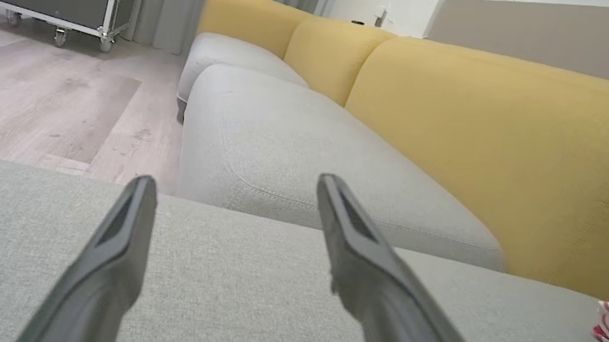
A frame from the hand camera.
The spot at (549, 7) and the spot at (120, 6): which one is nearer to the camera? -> spot at (549, 7)
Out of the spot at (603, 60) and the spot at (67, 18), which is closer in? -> spot at (603, 60)
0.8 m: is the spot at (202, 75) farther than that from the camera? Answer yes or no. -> yes
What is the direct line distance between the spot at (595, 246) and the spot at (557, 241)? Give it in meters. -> 0.05
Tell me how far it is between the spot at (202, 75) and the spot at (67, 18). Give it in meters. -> 1.34
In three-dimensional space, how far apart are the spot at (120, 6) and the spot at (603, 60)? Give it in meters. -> 2.43
